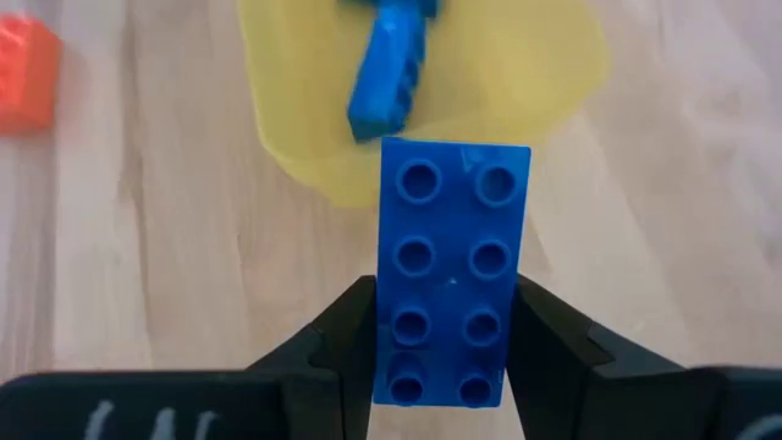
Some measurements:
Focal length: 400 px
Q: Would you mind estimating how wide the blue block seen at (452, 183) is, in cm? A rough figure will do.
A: 3 cm wide.
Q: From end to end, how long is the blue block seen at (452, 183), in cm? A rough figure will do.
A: around 6 cm
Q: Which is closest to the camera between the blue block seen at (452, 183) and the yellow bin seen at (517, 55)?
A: The blue block, by the look of it.
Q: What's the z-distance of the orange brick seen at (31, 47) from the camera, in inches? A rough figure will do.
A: 9 in or so.
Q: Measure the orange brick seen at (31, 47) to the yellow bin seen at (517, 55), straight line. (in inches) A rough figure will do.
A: 11 in or so.
